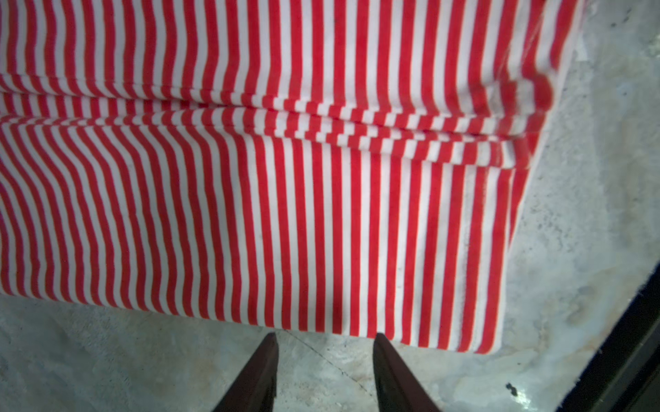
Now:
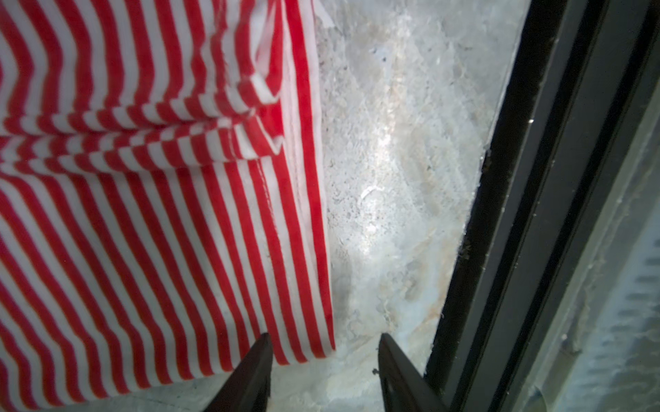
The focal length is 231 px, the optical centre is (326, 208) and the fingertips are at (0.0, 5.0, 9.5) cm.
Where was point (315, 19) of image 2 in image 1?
[573, 53]
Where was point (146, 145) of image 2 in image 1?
[404, 140]
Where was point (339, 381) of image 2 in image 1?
[471, 384]
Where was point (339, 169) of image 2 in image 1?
[546, 183]
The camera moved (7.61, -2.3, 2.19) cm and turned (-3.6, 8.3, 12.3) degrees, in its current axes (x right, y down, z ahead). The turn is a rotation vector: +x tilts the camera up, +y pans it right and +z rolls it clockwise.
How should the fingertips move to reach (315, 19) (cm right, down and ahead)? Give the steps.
Same point in image 1: (573, 53)
Lens distortion: small
Corrected for the turn = (573, 53) rotated by (3.6, -8.3, -12.3) degrees = (485, 9)
Shift in x = 485 − 315 = 170 px
Pixels from centre = 485 − 326 = 159 px
Depth = (focal length × move right − pixels from centre × move ahead) ÷ shift = (231 × 7.61 − 159 × 2.19) ÷ 170 = (1757.91 − 348.21) ÷ 170 = 1409.7 ÷ 170 = 8.3 cm
Right of the camera ≈ -0.4 cm
Down from the camera ≈ -6.4 cm
From the fingertips = (right, down, depth) − fingertips = (-0.4, -6.4, 8.3) − (0.0, 5.0, 9.5) = (-0.4, -11.4, -1.2) cm
If I closed now, would that point be between the fingertips? no
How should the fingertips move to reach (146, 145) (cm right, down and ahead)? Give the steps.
Same point in image 1: (404, 140)
Lens distortion: small
Corrected for the turn = (404, 140) rotated by (3.6, -8.3, -12.3) degrees = (352, 115)
Shift in x = 352 − 146 = 206 px
Pixels from centre = 352 − 326 = 26 px
Depth = (focal length × move right − pixels from centre × move ahead) ÷ shift = (231 × 7.61 − 26 × 2.19) ÷ 206 = (1757.91 − 56.94) ÷ 206 = 1700.97 ÷ 206 = 8.3 cm
Right of the camera ≈ -6.4 cm
Down from the camera ≈ -2.1 cm
From the fingertips = (right, down, depth) − fingertips = (-6.4, -2.1, 8.3) − (0.0, 5.0, 9.5) = (-6.4, -7.1, -1.2) cm
If I closed now, would that point be between the fingertips? no
